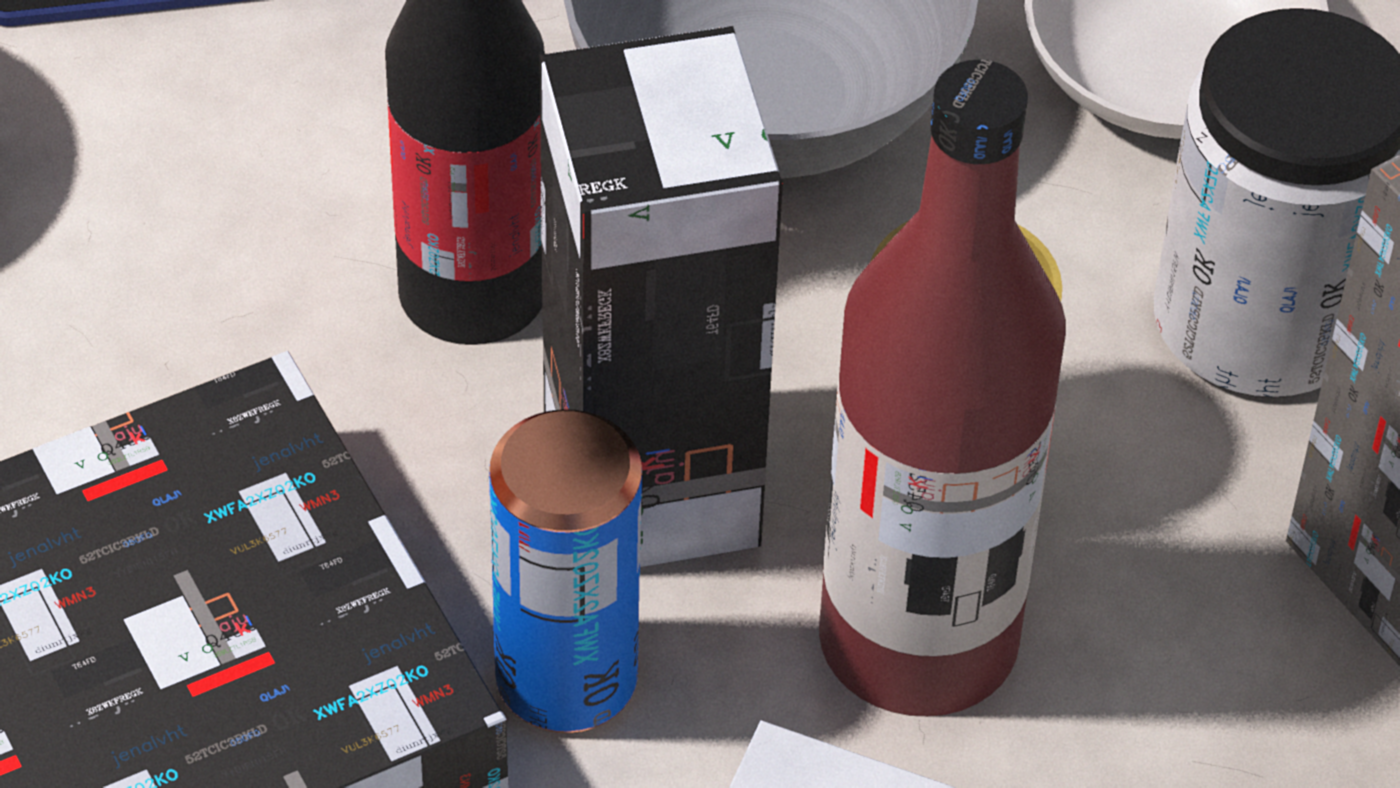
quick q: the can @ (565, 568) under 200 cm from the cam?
yes
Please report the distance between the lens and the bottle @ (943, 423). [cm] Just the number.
137
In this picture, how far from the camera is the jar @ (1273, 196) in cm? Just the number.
151
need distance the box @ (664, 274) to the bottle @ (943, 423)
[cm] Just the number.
12
